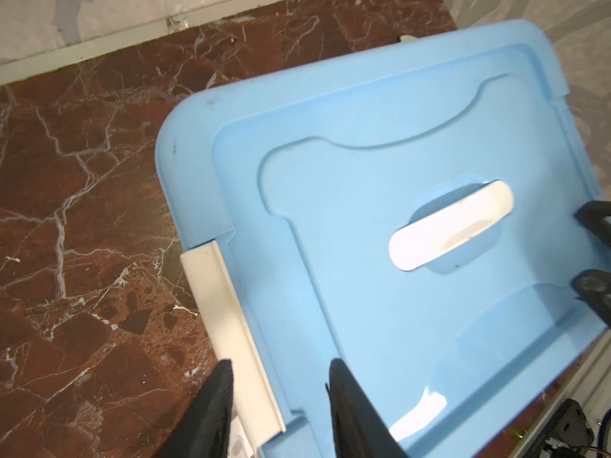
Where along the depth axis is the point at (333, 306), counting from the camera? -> ~14.5 cm
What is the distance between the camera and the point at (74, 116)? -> ~25.6 cm
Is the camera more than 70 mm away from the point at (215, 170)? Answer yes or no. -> yes
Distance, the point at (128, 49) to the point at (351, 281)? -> ~35.4 cm
